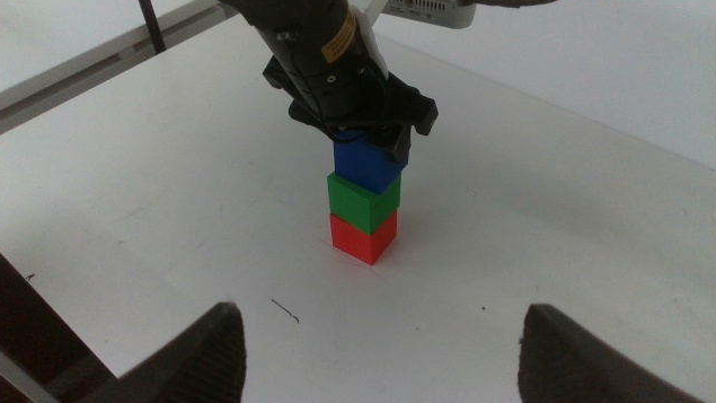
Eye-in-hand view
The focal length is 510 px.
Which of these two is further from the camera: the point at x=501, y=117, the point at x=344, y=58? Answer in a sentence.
Of the point at x=501, y=117 and the point at x=344, y=58, the one with the larger depth is the point at x=501, y=117.
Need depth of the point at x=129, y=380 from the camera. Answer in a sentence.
The point at x=129, y=380 has a depth from the camera of 8 centimeters.
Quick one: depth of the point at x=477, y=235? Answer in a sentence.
The point at x=477, y=235 appears at a camera distance of 55 centimeters.
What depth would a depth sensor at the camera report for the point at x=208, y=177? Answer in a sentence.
The estimated depth of the point at x=208, y=177 from the camera is 61 centimeters.
